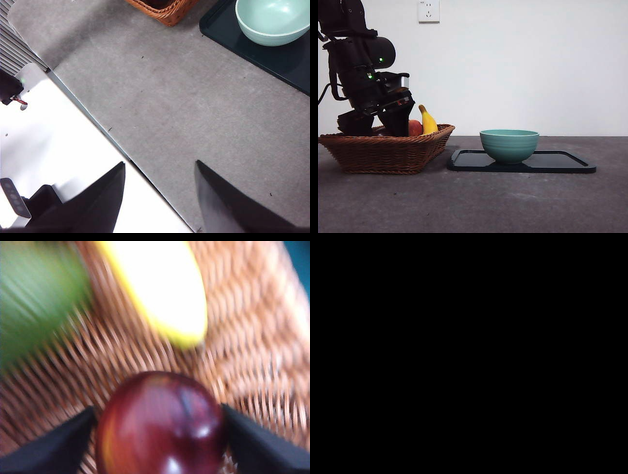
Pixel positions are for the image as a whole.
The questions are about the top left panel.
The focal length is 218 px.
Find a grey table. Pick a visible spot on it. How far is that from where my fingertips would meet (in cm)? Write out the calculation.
Where the fingertips would meet: at (160, 168), depth ≈ 12.3 cm
Grey table: at (194, 111), depth ≈ 36.3 cm
Forward = object depth - fingertip depth = 36.3 - 12.3 = 24.0 cm
Right of the fingertips ≈ 5.7 cm
Down from the fingertips ≈ -3.6 cm
Distance = sqrt(forward^2 + right^2 + down^2) = sqrt(24.0^2 + 5.7^2 + (-3.6)^2) = 24.9 cm
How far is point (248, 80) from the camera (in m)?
0.356
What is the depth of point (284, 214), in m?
0.277
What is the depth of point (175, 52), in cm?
41.8
